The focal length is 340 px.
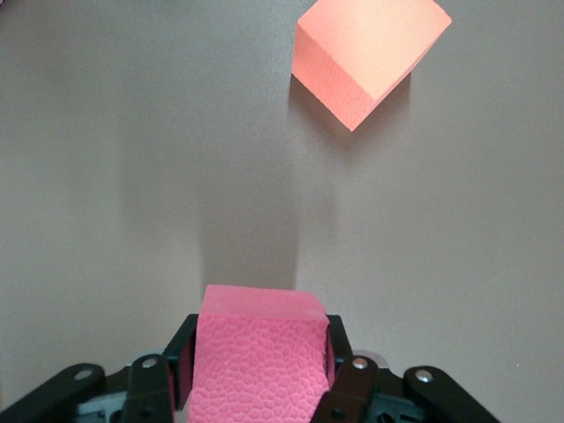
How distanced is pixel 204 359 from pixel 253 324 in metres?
0.025

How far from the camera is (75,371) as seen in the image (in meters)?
0.105

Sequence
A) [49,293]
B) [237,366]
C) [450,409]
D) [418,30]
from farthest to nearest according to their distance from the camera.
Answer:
[49,293] → [418,30] → [237,366] → [450,409]

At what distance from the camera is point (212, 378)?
0.472 ft

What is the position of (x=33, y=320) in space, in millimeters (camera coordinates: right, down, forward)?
(-172, 72, 232)

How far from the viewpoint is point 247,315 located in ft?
0.483

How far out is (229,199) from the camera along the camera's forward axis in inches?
9.27

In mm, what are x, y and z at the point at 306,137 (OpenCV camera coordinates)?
(15, -54, 236)

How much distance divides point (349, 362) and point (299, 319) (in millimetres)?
38

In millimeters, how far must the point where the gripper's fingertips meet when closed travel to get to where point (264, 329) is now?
22

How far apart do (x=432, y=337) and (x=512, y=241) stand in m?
0.088

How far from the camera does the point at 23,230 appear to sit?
0.766 ft

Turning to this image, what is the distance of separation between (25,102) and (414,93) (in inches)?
10.68

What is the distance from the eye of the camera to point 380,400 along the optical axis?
0.338 feet

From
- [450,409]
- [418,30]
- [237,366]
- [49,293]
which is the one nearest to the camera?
[450,409]

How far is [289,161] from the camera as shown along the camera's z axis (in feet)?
0.775

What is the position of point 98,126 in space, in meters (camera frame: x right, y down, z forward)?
(-0.130, -0.062, 0.236)

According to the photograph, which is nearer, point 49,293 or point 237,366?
point 237,366

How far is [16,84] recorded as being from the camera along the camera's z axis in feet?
0.774

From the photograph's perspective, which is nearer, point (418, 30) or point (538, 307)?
point (418, 30)

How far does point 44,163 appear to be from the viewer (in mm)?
235

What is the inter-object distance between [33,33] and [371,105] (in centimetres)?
23.8

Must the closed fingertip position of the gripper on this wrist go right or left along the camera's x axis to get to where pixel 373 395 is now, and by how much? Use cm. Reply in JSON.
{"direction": "right", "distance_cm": 3.6}

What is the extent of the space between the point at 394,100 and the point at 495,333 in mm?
177

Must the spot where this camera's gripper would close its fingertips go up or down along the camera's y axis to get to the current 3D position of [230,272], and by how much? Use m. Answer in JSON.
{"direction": "up", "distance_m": 0.023}

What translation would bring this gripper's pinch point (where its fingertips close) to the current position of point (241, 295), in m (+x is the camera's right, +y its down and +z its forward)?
(-0.011, -0.022, 0.005)

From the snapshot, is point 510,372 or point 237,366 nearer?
point 237,366
